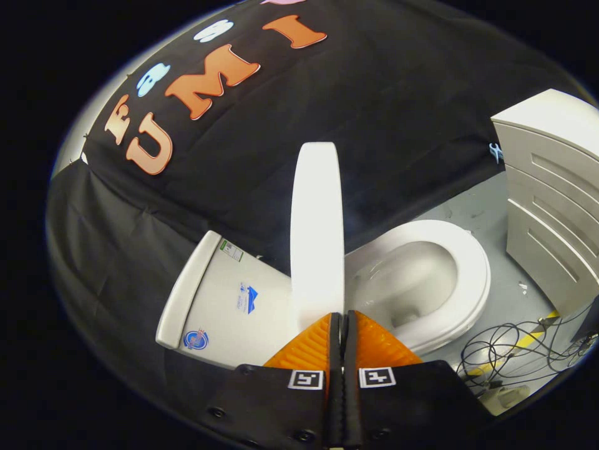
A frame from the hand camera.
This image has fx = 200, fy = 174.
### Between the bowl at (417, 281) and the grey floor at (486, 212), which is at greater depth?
the grey floor

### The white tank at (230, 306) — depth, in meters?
about 0.408m

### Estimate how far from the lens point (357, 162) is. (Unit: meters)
about 0.809m

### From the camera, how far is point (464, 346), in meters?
about 0.363m

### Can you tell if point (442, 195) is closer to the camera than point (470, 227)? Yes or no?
no

